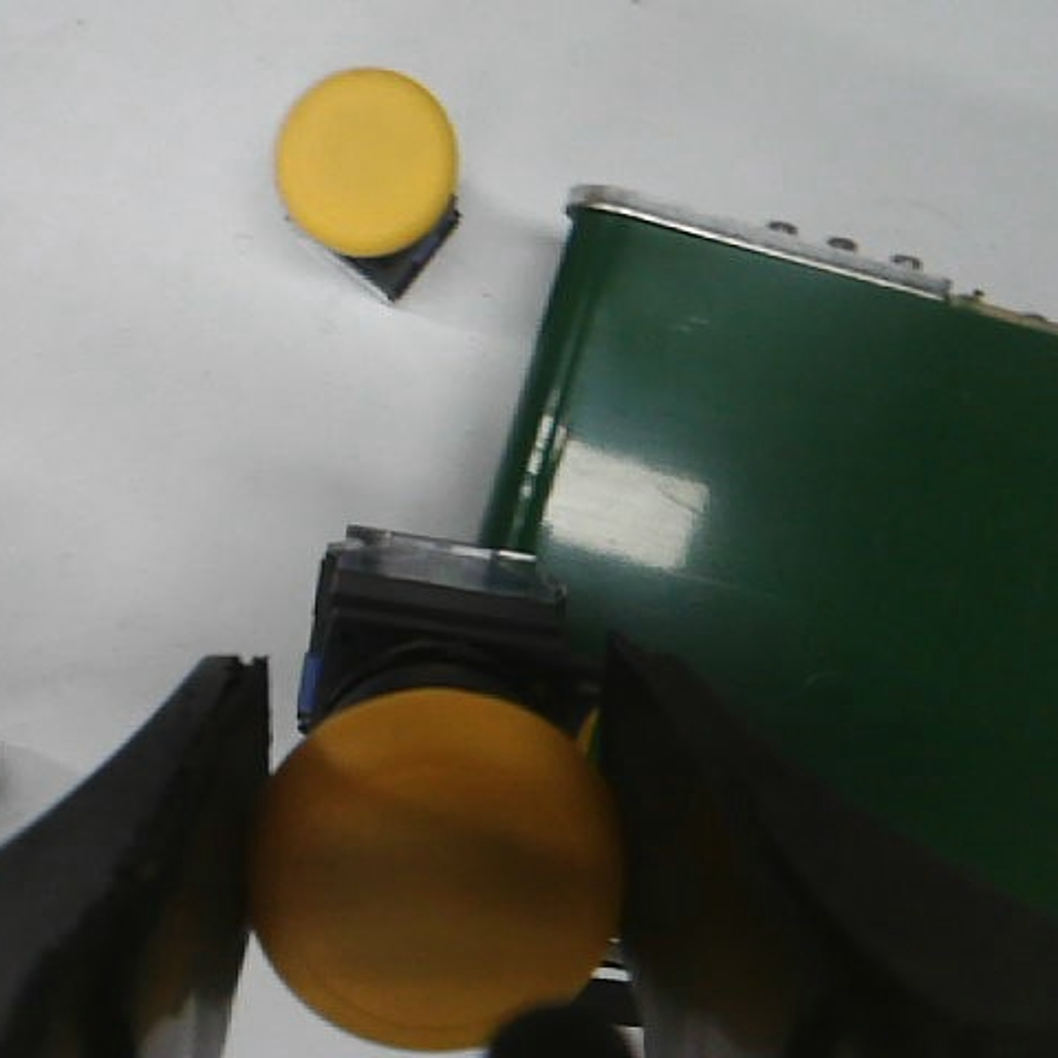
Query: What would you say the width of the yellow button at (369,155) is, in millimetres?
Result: 37
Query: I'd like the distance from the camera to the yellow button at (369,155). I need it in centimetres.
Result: 22.5
